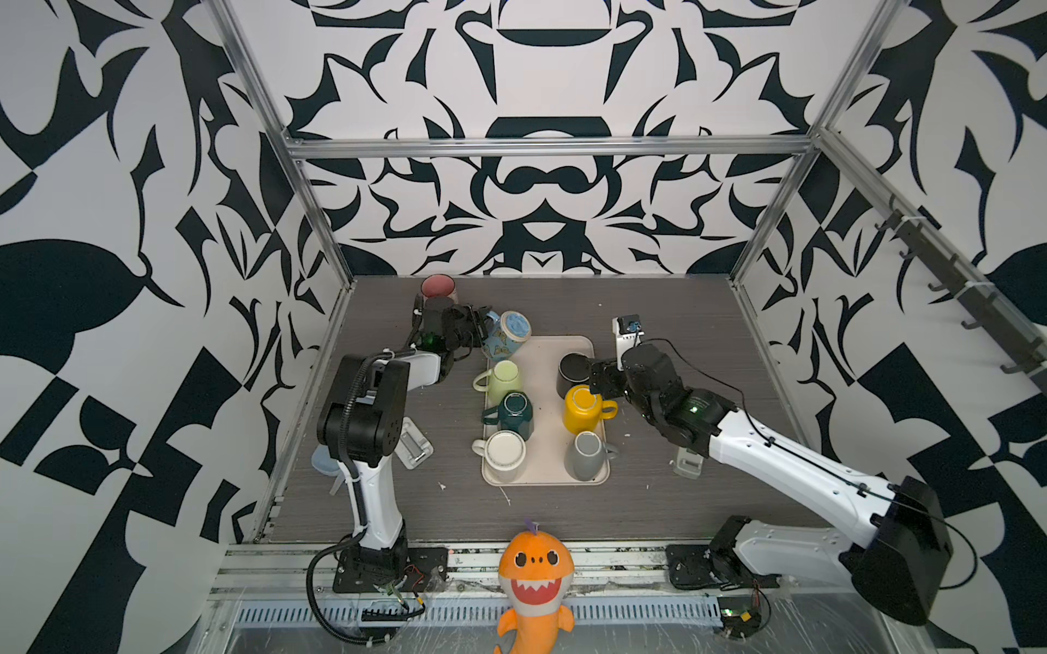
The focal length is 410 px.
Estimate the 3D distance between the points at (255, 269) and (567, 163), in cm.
74.2
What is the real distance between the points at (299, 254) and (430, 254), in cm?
34.0
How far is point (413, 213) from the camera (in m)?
1.12
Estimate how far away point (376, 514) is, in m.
0.60
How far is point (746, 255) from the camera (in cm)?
119.7
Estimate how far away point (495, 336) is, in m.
0.97
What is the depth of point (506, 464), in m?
0.80
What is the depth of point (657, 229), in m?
1.16
